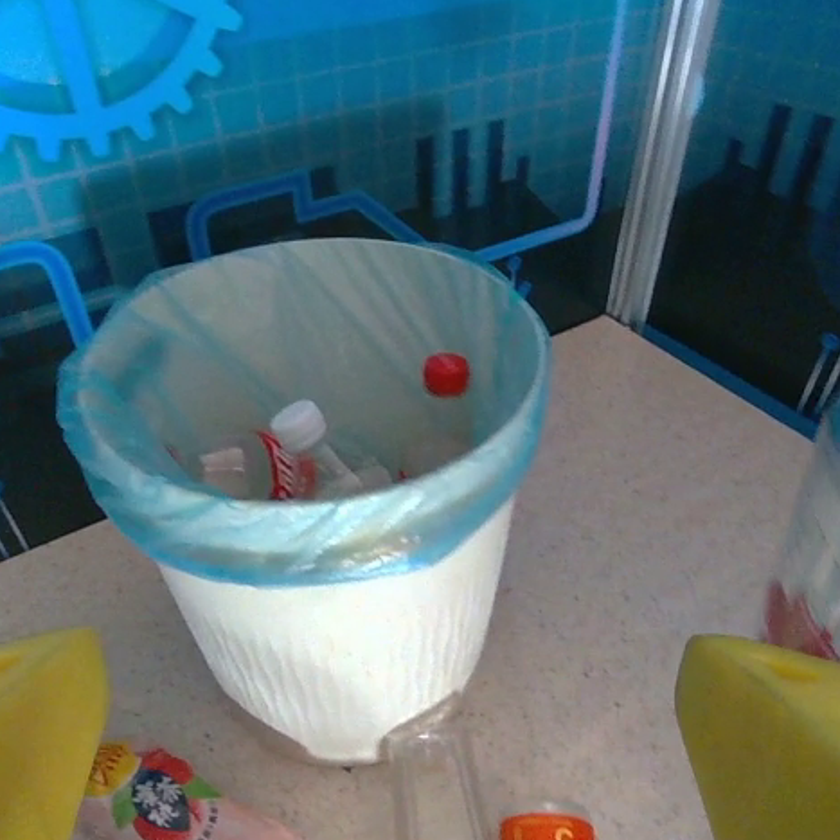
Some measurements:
| the plastic bottle @ (445, 369) distance along gripper axis (centimetres) | 35.9 |
| the plastic bottle @ (445, 369) offset from gripper (L/R) (centimetres; positive means right) | 3.5 |
